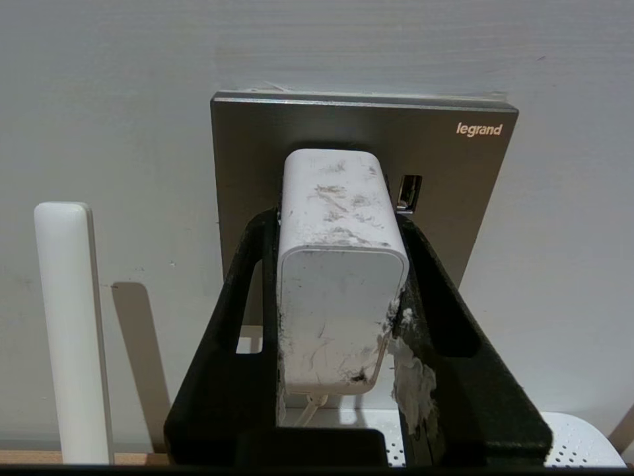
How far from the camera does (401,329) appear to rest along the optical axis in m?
0.101

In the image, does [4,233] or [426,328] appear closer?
[426,328]

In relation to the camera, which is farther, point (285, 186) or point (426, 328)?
point (285, 186)

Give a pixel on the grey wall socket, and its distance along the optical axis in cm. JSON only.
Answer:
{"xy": [451, 192], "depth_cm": 14.1}

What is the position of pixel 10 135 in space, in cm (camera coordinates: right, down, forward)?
(-9.7, -3.2, 13.0)

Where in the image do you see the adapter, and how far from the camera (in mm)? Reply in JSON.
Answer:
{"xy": [341, 264], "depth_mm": 96}

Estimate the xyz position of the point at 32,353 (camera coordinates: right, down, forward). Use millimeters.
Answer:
(-124, 50, 180)

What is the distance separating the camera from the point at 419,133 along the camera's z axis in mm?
129

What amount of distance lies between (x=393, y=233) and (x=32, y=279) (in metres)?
0.142

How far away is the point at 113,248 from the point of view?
0.154m

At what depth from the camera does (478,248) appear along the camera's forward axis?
16.2cm

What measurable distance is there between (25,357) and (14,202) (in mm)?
79

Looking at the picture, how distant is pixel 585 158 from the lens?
0.145 metres

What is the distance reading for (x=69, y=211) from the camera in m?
0.109

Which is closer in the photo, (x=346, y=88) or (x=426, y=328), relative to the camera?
(x=426, y=328)

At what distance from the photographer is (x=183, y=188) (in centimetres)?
14.3

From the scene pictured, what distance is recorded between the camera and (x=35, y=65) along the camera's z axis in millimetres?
120

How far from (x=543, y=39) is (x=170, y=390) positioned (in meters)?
0.196

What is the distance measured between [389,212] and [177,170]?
73 mm
